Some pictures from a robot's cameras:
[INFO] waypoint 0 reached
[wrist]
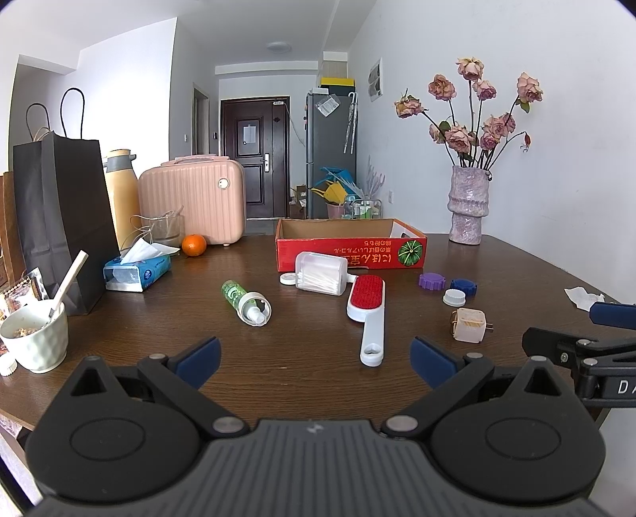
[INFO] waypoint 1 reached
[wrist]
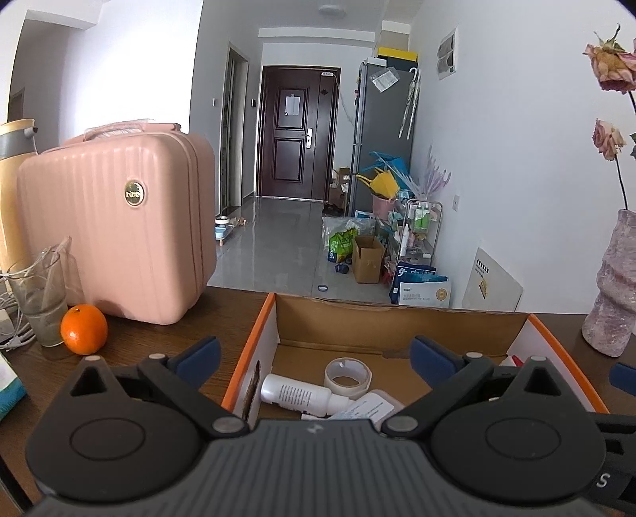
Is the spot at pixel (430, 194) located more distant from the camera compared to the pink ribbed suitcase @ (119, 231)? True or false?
true

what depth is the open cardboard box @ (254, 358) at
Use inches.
9.4 in

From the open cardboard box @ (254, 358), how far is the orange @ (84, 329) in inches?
8.3 in

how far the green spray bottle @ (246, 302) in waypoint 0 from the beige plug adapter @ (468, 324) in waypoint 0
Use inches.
12.1 in

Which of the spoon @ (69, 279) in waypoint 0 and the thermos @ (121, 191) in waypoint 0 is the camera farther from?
the thermos

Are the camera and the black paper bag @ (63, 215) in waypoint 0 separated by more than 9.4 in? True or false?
true

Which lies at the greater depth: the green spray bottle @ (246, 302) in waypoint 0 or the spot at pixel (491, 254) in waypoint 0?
the spot at pixel (491, 254) in waypoint 0

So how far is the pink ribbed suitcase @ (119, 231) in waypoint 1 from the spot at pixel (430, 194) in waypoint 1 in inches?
83.4 in

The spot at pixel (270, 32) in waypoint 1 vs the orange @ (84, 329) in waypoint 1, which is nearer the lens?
the orange @ (84, 329) in waypoint 1

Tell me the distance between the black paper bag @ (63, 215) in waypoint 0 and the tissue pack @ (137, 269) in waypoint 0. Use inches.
7.2 in

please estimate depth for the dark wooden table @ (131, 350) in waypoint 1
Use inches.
11.5 in

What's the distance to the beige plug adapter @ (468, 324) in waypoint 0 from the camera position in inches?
14.0 in

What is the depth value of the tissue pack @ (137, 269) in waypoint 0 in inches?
19.3 in

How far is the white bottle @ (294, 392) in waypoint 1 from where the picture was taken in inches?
9.7 in

